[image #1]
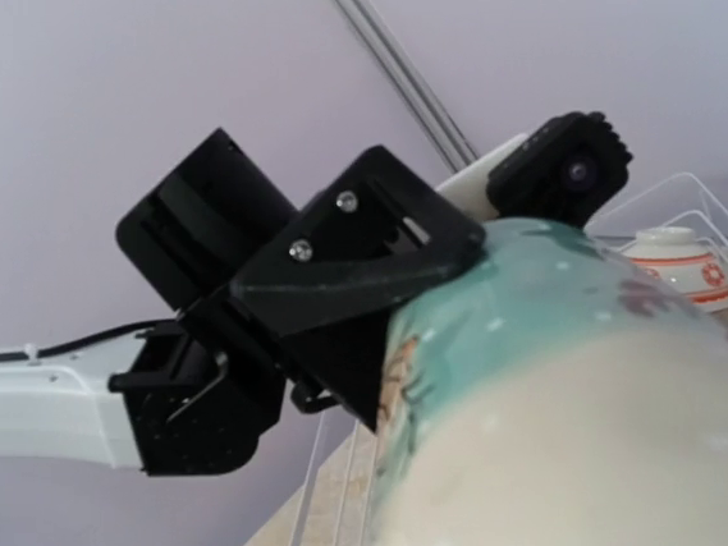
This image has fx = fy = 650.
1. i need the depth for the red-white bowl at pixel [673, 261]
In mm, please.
477 millimeters
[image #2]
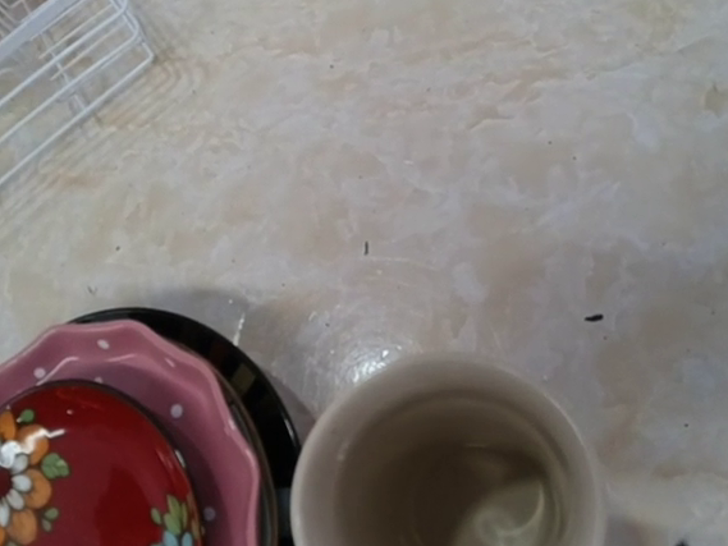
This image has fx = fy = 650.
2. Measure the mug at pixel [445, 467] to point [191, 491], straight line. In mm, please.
121 millimeters
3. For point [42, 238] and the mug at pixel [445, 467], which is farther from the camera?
point [42, 238]
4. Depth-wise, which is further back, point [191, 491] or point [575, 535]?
point [191, 491]
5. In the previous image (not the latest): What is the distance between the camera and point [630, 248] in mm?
524 millimeters
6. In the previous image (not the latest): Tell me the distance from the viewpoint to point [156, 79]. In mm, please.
723 millimeters
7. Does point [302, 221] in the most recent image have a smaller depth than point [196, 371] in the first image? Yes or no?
no
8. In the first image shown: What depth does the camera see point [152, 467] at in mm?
312 millimeters
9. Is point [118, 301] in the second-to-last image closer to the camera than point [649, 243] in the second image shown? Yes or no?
no
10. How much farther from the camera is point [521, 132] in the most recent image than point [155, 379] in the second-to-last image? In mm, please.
74 millimeters
